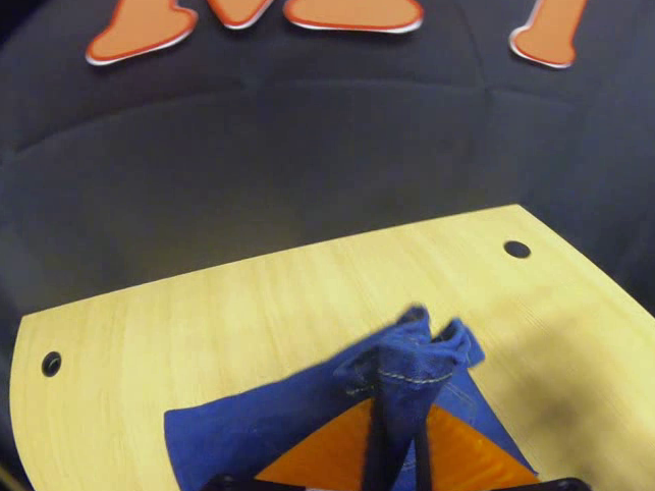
[INFO] sensor-to-pale wooden tabletop at pixel x=240, y=323 distance (mm): 465
[INFO] sensor-to-spot at x=565, y=78 distance (mm): 346
[INFO] sensor-to-spot at x=172, y=282 distance (mm): 532
[INFO] sensor-to-spot at x=220, y=78 distance (mm): 312
